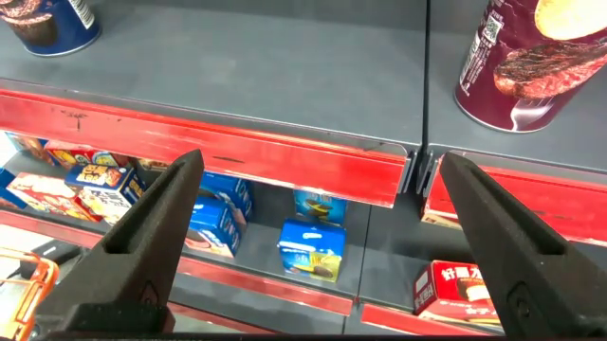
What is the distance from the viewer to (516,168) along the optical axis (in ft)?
0.608

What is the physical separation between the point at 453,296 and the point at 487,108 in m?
0.325

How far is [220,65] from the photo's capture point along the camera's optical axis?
261 mm

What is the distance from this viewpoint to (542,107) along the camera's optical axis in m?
0.182

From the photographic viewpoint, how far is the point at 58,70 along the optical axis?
0.884 ft

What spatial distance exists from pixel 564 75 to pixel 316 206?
0.437m

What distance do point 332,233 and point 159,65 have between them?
1.026ft

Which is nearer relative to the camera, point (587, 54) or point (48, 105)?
point (587, 54)

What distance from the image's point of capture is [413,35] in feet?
0.888

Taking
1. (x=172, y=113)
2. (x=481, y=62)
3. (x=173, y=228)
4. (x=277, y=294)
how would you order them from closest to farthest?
(x=173, y=228)
(x=481, y=62)
(x=172, y=113)
(x=277, y=294)

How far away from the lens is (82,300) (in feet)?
0.206

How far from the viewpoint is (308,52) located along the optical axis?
10.42 inches

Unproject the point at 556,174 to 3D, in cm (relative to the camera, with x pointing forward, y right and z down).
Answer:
(18.2, 15.1, 0.3)

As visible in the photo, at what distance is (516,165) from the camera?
185 millimetres

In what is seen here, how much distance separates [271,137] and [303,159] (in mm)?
27

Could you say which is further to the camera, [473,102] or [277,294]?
[277,294]

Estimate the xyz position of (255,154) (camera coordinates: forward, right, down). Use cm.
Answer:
(22.6, -3.3, -1.1)
